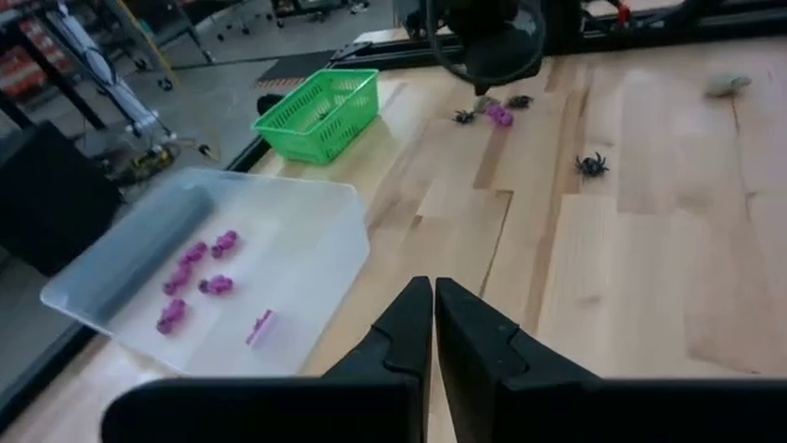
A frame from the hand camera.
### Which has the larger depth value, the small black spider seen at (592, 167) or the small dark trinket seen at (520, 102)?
the small dark trinket

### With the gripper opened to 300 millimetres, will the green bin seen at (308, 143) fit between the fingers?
yep

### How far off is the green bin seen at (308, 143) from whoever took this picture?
around 471 millimetres

